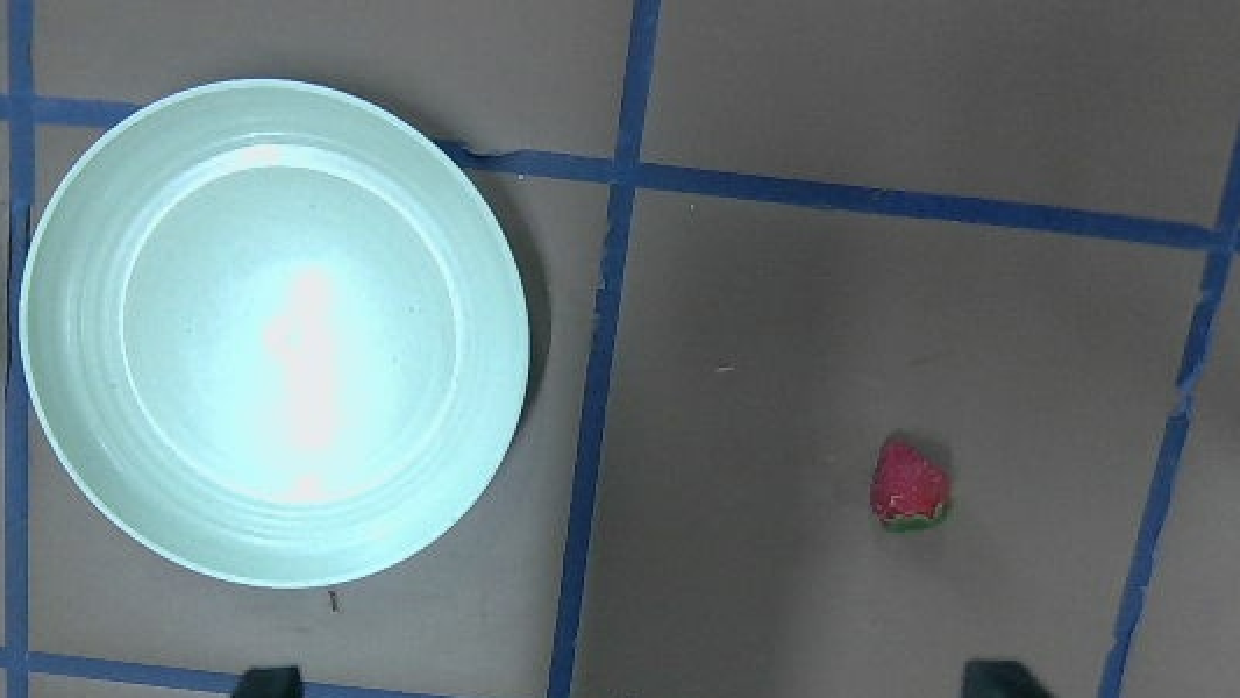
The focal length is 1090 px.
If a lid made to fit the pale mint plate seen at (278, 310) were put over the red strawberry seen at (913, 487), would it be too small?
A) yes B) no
B
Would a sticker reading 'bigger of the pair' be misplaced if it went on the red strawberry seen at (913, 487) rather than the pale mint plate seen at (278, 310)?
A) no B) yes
B
